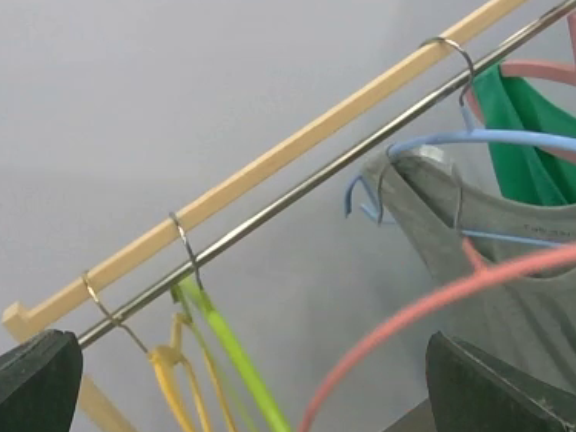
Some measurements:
distance from camera to the rail at 375,137? I need it in meters. -> Around 0.453 meters.
Compute the depth of the spot at 529,322 in camera coordinates. I need it in meters. -> Roughly 0.581 meters.
Which is the closer of the two, the spot at 295,145 or the spot at 400,382? -> The spot at 295,145, by the look of it.
Tell me the distance between the camera and the spot at 228,291. I need it in meters. -> 0.784 meters.
